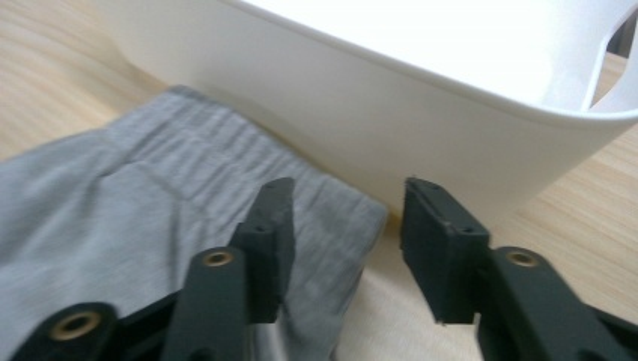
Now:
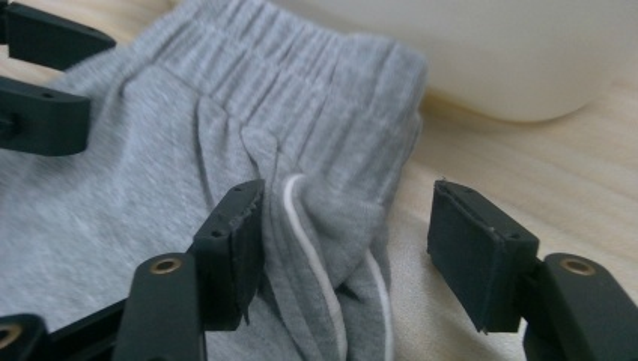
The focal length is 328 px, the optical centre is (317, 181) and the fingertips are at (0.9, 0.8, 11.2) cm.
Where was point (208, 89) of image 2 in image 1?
[187, 194]
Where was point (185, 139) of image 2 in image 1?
[161, 243]
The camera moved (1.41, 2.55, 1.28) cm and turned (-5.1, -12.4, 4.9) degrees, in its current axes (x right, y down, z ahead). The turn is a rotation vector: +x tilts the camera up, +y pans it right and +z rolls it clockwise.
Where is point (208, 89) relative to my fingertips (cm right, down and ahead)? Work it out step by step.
Same point in image 1: (187, 194)
Lens distortion: small
Without the rotation = (187, 194) rotated by (5.1, 12.4, -4.9) degrees = (264, 172)
Parallax in y = 172 - 89 = 83 px
Pixels from centre = 172 - 181 = -9 px
Depth = (focal length × move down - pixels from centre × move ahead) / parallax = (328 × 2.55 - (-9) × 1.28) / 83 = (836.4 - (-11.52)) / 83 = 847.92 / 83 = 10.2 cm
Right of the camera = (x - centre x) × depth / focal length = (208 - 317) × 10.2 / 328 = -3.4 cm
Down from the camera = (y - centre y) × depth / focal length = (89 - 181) × 10.2 / 328 = -2.9 cm
Offset = (right, down, depth) - fingertips = (-3.4, -2.9, 10.2) - (0.9, 0.8, 11.2) = (-4.3, -3.7, -1.0) cm
Between the fingers? no
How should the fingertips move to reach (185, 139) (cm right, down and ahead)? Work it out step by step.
Same point in image 1: (161, 243)
Lens distortion: small
Without the rotation = (161, 243) rotated by (5.1, 12.4, -4.9) degrees = (246, 219)
Parallax in y = 219 - 139 = 80 px
Pixels from centre = 219 - 181 = 38 px
Depth = (focal length × move down - pixels from centre × move ahead) / parallax = (328 × 2.55 - 38 × 1.28) / 80 = (836.4 - 48.64) / 80 = 787.76 / 80 = 9.8 cm
Right of the camera = (x - centre x) × depth / focal length = (185 - 317) × 9.8 / 328 = -3.9 cm
Down from the camera = (y - centre y) × depth / focal length = (139 - 181) × 9.8 / 328 = -1.3 cm
Offset = (right, down, depth) - fingertips = (-3.9, -1.3, 9.8) - (0.9, 0.8, 11.2) = (-4.8, -2.1, -1.4) cm
Between the fingers? no
